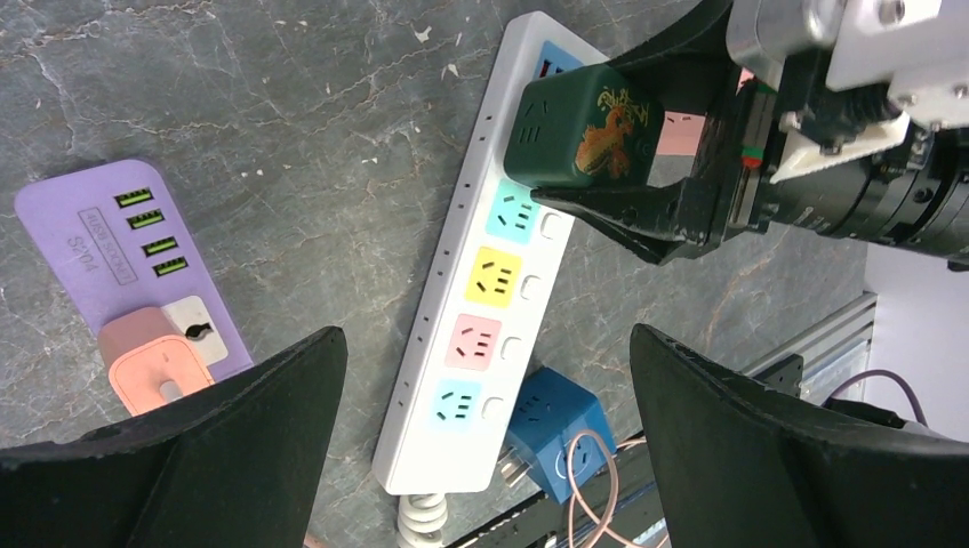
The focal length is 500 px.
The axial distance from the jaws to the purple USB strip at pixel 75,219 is 2.3 inches.
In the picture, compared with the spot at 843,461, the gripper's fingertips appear higher.
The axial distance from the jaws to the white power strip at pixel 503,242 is 5.0 inches.
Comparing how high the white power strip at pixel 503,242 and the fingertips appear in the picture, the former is higher.
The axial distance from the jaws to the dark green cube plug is 4.6 inches.
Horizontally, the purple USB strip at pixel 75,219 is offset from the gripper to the left.
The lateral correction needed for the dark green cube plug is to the right.
